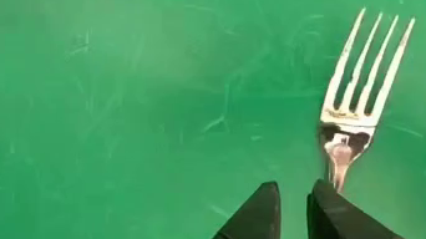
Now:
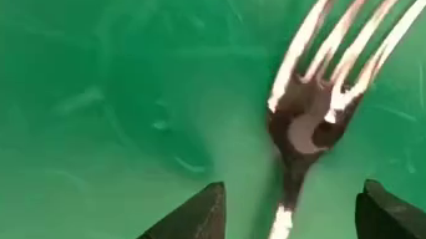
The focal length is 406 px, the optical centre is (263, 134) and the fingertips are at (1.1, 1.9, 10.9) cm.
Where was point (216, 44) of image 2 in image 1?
[287, 89]
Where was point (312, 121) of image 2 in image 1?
[347, 136]
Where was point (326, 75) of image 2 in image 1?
[352, 107]
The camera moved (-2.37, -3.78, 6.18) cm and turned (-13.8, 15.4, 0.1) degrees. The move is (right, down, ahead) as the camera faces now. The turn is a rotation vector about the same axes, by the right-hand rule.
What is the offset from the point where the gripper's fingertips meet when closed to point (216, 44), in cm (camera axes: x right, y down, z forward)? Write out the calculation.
In image 1: (287, 89)
Lens distortion: small
With the camera's turn undone = (287, 89) rotated by (13.8, -15.4, -0.1) degrees = (174, -17)
Shift in y = -17 - 44 = -61 px
Pixels from centre = -17 - 134 = -151 px
Depth = (focal length × move down - pixels from centre × move ahead) / shift = (406 × (-3.78) - (-151) × 6.18) / (-61) = (-1534.68 - (-933.18)) / (-61) = -601.5 / (-61) = 9.9 cm
Right of the camera = (x - centre x) × depth / focal length = (216 - 263) × 9.9 / 406 = -1.1 cm
Down from the camera = (y - centre y) × depth / focal length = (44 - 134) × 9.9 / 406 = -2.2 cm
Offset = (right, down, depth) - fingertips = (-1.1, -2.2, 9.9) - (1.1, 1.9, 10.9) = (-2.2, -4.1, -1.0) cm
Is that point where the fingertips would close? no
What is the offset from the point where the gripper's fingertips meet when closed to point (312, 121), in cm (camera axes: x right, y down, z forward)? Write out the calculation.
In image 1: (347, 136)
Lens distortion: small
With the camera's turn undone = (347, 136) rotated by (13.8, -15.4, -0.1) degrees = (237, 37)
Shift in y = 37 - 121 = -84 px
Pixels from centre = 37 - 134 = -97 px
Depth = (focal length × move down - pixels from centre × move ahead) / shift = (406 × (-3.78) - (-97) × 6.18) / (-84) = (-1534.68 - (-599.46)) / (-84) = -935.22 / (-84) = 11.1 cm
Right of the camera = (x - centre x) × depth / focal length = (312 - 263) × 11.1 / 406 = 1.3 cm
Down from the camera = (y - centre y) × depth / focal length = (121 - 134) × 11.1 / 406 = -0.4 cm
Offset = (right, down, depth) - fingertips = (1.3, -0.4, 11.1) - (1.1, 1.9, 10.9) = (0.2, -2.3, 0.2) cm
Is that point where the fingertips would close? no
